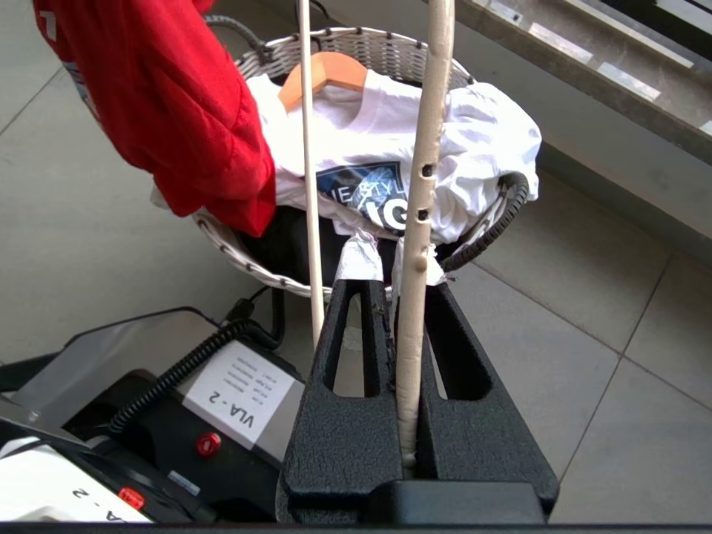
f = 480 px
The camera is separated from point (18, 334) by 827 mm.
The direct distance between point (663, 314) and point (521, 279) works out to 271 mm.
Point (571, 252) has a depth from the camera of 908 mm.
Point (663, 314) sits 892 mm from the camera.
